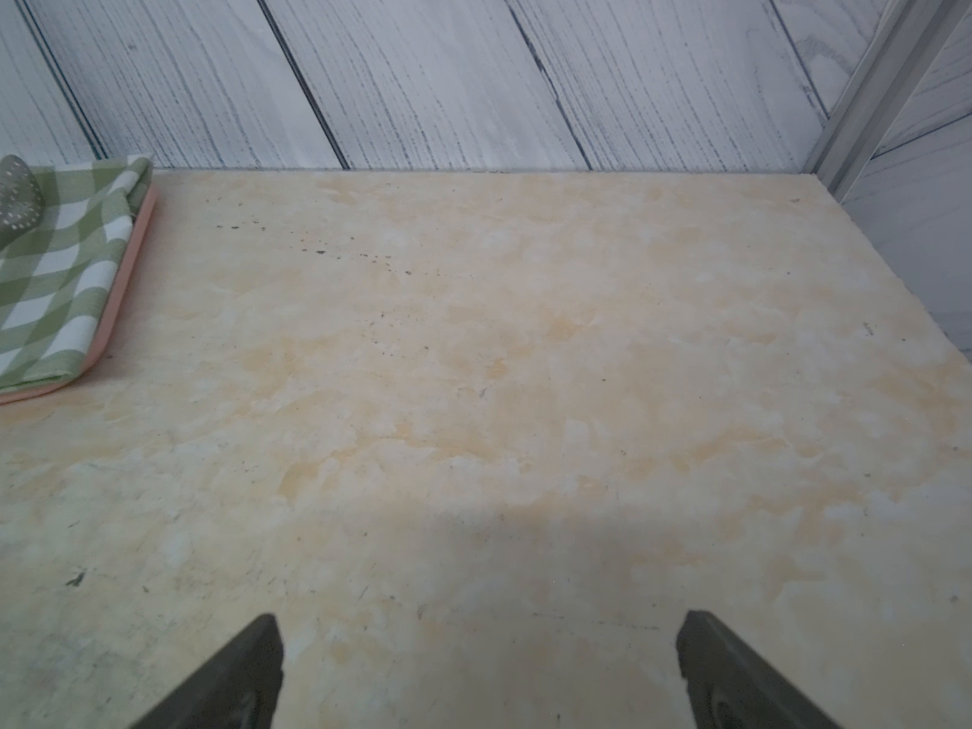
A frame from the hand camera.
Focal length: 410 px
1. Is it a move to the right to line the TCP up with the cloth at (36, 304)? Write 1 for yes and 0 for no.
0
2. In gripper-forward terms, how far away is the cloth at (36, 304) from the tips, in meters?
0.169 meters
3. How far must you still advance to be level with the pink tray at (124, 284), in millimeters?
183 millimeters
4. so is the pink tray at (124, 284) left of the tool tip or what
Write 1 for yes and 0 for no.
1
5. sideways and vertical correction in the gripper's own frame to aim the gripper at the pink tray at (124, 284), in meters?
left 0.221 meters; up 0.030 meters
